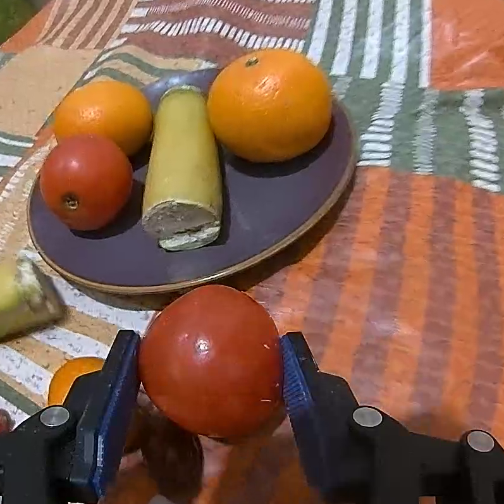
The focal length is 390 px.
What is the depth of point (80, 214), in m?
0.189
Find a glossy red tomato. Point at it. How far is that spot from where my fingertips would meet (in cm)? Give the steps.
Where the fingertips would meet: pixel (209, 356), depth: about 12.9 cm
Glossy red tomato: pixel (212, 361), depth: about 9.8 cm
Ahead = object depth - fingertip depth = 9.8 - 12.9 = -3.1 cm
Right of the fingertips: about 0.1 cm
Down from the fingertips: about -0.7 cm
Total distance = sqrt(ahead^2 + right^2 + down^2) = sqrt((-3.1)^2 + 0.1^2 + (-0.7)^2) = 3.2 cm
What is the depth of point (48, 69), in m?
0.350
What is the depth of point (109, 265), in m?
0.184
